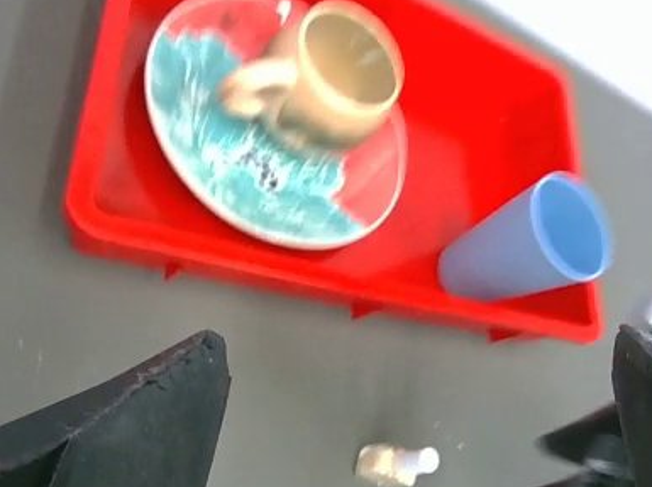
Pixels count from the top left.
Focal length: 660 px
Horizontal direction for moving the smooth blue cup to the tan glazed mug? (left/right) left
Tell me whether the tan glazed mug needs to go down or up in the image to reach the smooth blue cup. down
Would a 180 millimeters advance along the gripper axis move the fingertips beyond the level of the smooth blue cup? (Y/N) N
